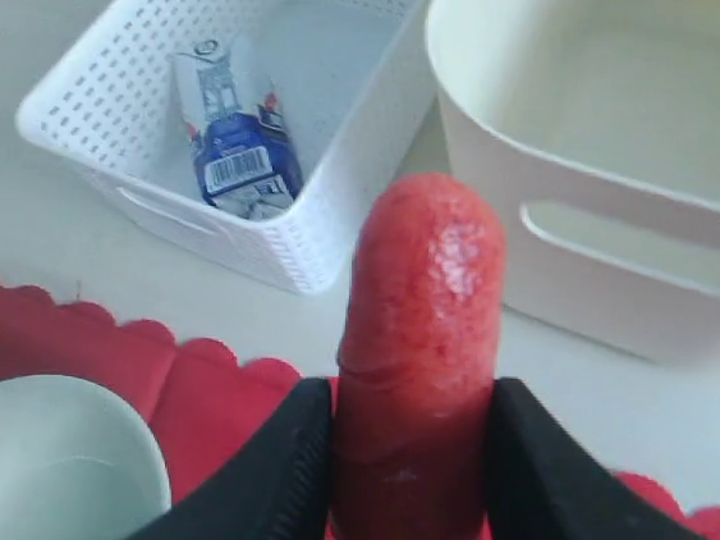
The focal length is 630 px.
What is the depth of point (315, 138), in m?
0.374
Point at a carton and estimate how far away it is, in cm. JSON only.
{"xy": [228, 108], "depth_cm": 32.5}
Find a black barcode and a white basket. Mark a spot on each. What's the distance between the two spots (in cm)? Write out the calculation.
Black barcode: pixel (241, 168), depth ~ 30.9 cm
White basket: pixel (275, 254), depth ~ 27.2 cm
Difference across the image ~ 4.8 cm
Depth difference = 30.9 - 27.2 = 3.7 cm
Distance = sqrt(difference across the image**2 + depth difference**2) = sqrt(4.8**2 + 3.7**2) = 6.1 cm
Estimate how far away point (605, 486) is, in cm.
7.4
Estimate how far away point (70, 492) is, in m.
0.282
